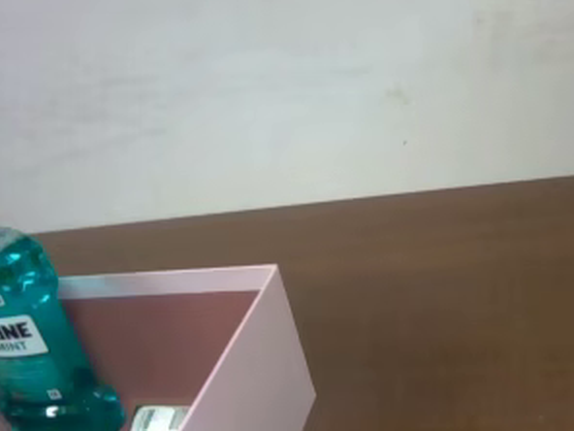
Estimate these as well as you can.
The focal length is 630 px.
Q1. Which one is closer up, pixel (x=177, y=119) or pixel (x=571, y=156)?
A1. pixel (x=571, y=156)

Q2. Which of these two is further from the camera: pixel (x=270, y=65), pixel (x=10, y=381)?
A2. pixel (x=270, y=65)

Q3. Give me the depth of pixel (x=282, y=173). (in cm)
A3. 65.6 cm

Q4. In the actual world, pixel (x=282, y=173) is how far from pixel (x=177, y=119)? (in cm)
A4. 11.3 cm

